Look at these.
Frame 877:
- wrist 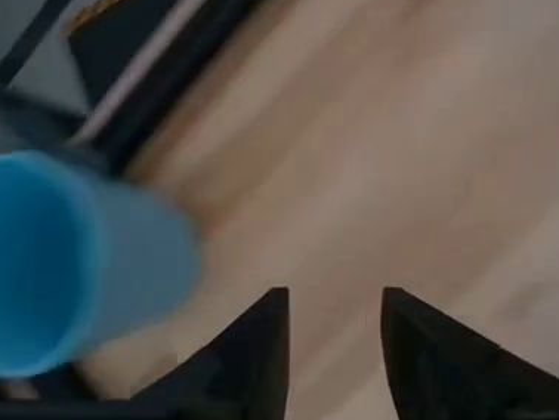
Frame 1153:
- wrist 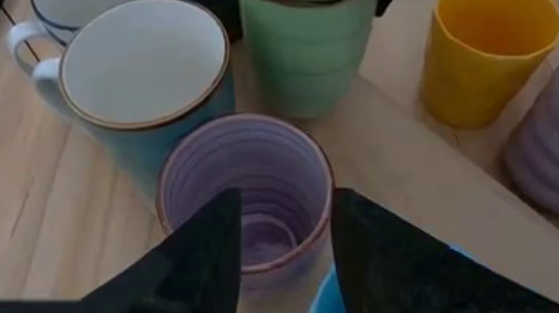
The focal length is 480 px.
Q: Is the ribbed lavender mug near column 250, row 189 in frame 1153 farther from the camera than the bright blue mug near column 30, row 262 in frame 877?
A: yes
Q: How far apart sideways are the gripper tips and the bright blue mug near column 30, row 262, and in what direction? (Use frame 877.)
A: left 5.0 inches
